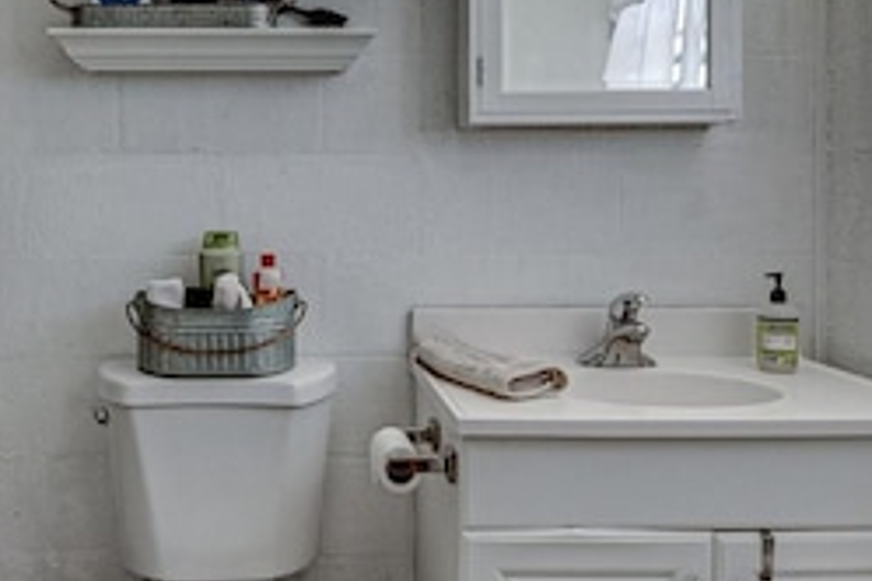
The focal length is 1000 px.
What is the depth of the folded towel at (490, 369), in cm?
166.1
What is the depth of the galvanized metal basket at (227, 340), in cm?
181.9
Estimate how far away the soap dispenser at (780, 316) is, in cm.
190.2
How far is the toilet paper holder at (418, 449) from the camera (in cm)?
168.1
